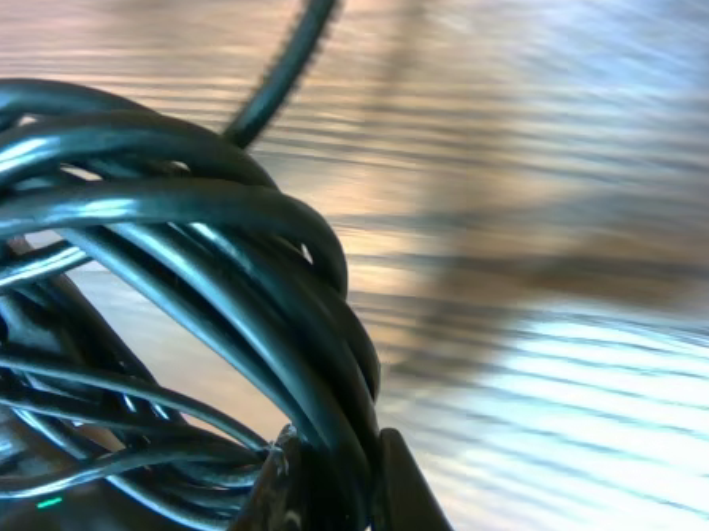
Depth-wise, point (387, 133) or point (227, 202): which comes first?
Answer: point (227, 202)
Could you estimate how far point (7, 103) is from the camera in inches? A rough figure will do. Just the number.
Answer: 3
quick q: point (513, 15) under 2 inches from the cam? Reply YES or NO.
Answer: NO
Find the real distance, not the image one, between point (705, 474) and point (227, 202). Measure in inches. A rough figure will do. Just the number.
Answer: 4
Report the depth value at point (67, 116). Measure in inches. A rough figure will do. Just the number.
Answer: 3
